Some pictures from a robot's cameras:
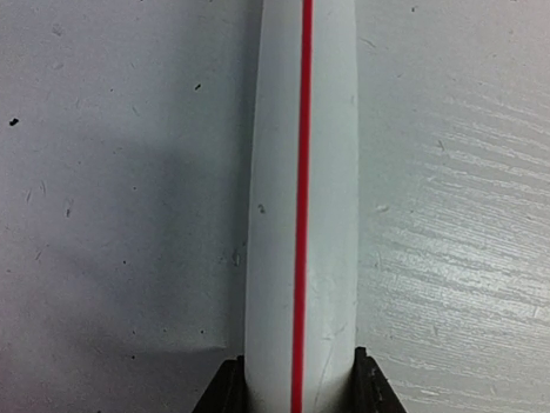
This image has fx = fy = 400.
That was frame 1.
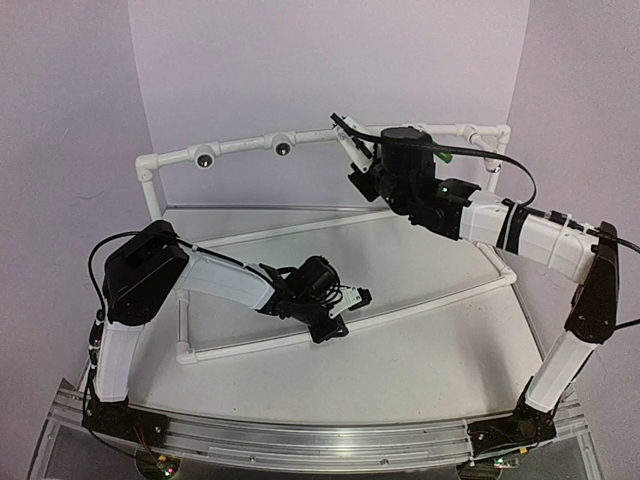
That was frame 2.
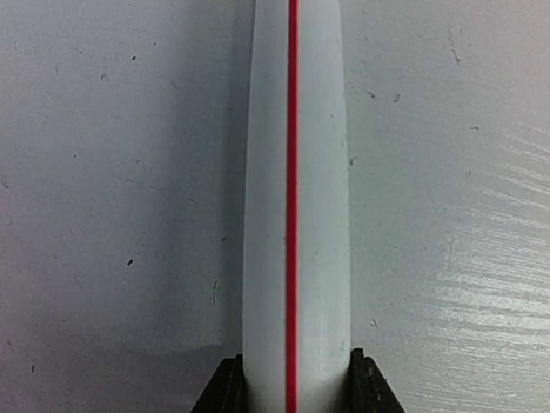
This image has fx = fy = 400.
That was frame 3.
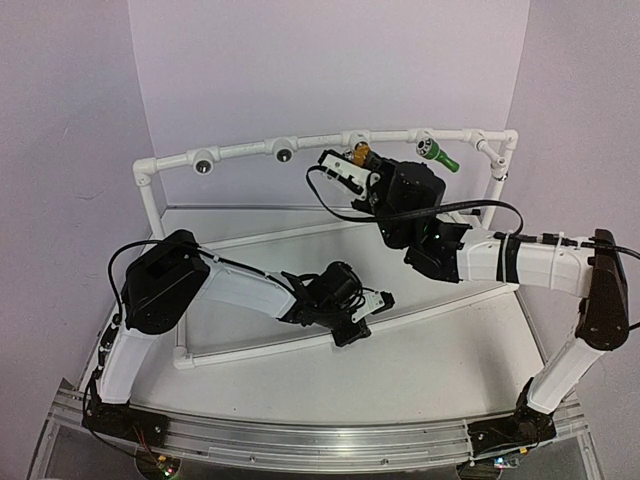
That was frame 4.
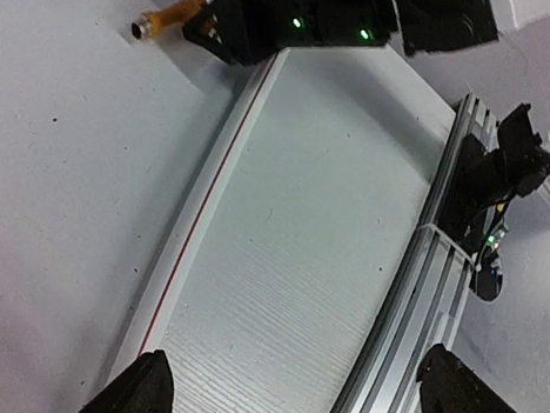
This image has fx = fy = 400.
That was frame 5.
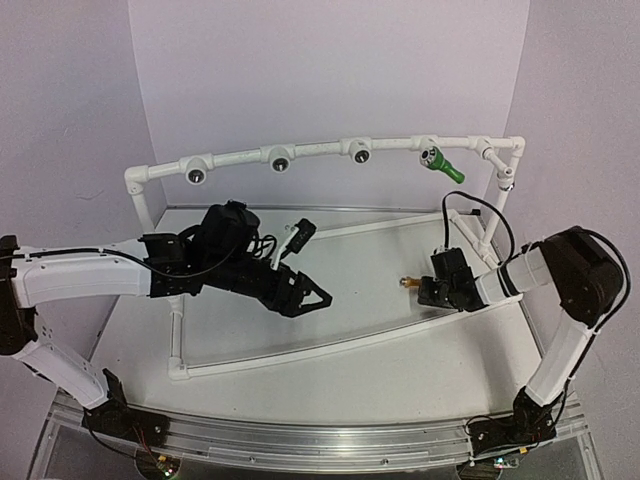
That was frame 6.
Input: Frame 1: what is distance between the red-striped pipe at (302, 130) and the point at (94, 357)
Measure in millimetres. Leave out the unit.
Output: 89
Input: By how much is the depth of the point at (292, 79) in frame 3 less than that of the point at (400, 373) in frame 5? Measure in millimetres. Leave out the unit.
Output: 241
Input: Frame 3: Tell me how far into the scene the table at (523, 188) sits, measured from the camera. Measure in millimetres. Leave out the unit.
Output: 101
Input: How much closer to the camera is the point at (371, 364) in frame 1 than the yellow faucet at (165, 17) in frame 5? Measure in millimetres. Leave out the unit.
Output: 288
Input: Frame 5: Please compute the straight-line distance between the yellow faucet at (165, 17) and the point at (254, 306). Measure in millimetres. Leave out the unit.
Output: 300
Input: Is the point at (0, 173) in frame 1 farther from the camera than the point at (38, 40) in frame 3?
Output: Nope.
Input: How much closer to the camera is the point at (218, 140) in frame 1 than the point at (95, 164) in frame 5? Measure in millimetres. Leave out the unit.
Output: 204
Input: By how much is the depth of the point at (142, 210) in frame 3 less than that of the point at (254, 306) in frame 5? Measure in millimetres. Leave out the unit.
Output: 216
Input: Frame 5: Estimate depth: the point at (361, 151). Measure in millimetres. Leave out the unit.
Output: 458
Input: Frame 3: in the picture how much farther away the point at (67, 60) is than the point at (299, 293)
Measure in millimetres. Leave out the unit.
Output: 32
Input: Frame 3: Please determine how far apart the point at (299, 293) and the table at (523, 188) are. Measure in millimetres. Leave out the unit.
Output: 71
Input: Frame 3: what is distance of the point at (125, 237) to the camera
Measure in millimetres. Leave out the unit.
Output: 116
